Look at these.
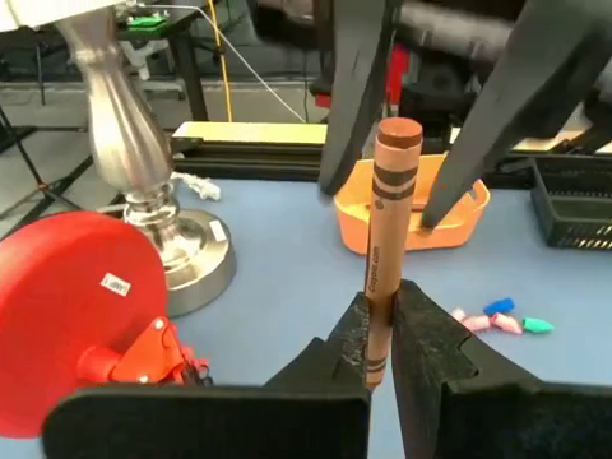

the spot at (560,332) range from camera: 0.34 m
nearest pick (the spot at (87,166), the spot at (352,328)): the spot at (352,328)
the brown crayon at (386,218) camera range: 0.09 m
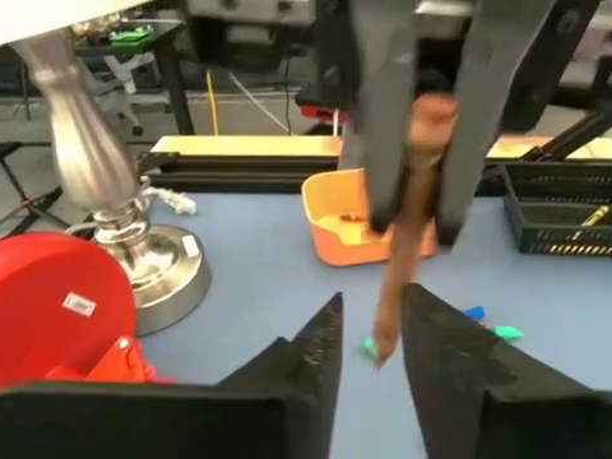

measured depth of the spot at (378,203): 0.10 m
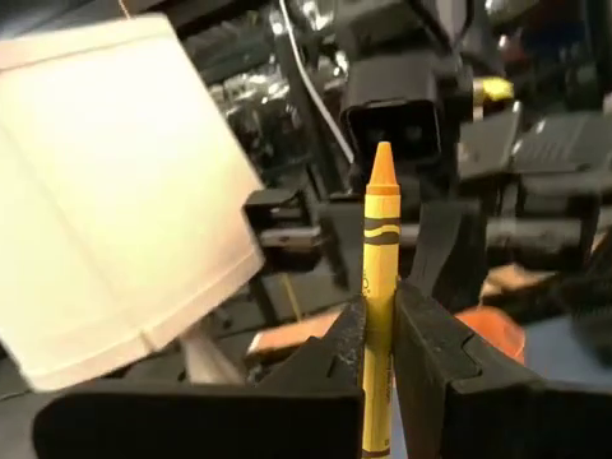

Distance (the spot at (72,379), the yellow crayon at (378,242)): 0.27 m
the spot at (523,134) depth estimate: 1.10 m
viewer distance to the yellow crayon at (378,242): 0.10 m
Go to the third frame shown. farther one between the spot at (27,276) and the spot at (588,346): the spot at (588,346)
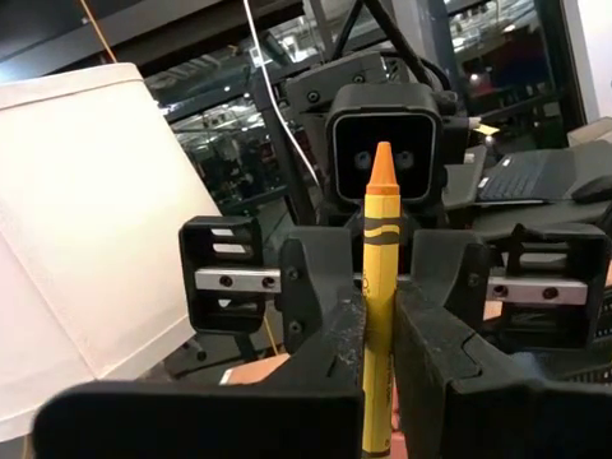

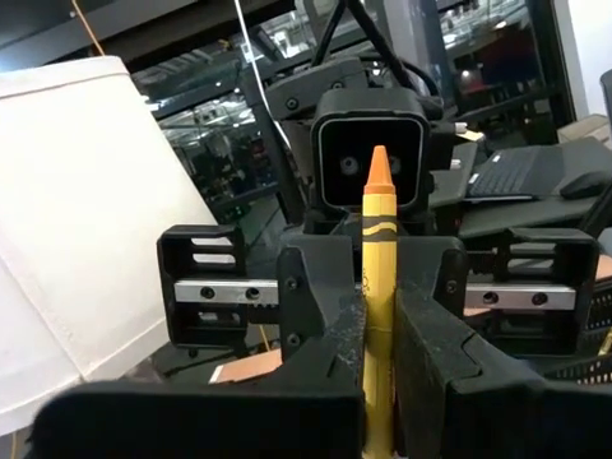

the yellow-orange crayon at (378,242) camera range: 0.10 m
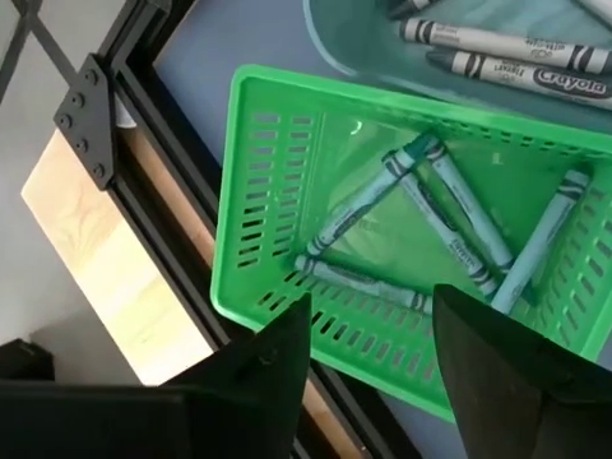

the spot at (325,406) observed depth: 0.25 m
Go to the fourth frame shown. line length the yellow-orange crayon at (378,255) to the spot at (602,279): 0.12 m
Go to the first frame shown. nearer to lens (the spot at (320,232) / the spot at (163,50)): the spot at (320,232)
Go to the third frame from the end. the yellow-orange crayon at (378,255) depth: 0.09 m
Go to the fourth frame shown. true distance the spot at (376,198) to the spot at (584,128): 3.14 m
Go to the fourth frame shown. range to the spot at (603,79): 2.49 m
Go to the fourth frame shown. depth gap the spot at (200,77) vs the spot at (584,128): 0.77 m
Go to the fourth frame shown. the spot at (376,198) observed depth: 0.09 m
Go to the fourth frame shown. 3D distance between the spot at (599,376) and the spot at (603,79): 2.82 m
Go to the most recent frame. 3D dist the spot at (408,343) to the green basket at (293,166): 0.10 m
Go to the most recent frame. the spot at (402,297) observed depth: 0.21 m
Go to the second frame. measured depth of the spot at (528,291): 0.39 m
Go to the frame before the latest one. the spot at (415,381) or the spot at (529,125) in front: the spot at (415,381)
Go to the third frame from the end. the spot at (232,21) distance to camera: 2.87 m
